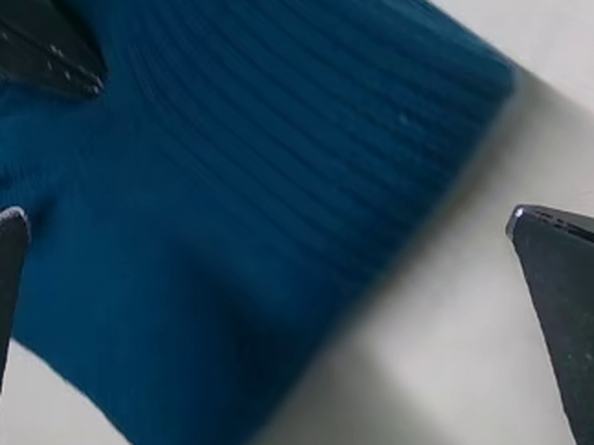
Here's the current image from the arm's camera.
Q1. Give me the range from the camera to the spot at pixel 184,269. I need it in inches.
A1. 5.1 in.

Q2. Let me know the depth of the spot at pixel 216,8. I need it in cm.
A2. Looks like 13.0 cm.

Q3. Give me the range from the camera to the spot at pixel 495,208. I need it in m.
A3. That's 0.123 m.

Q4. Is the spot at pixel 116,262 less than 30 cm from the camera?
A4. Yep.

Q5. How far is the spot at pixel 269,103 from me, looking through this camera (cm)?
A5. The spot at pixel 269,103 sits about 12.3 cm away.

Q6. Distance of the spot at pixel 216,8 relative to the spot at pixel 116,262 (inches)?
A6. Roughly 2.0 in.

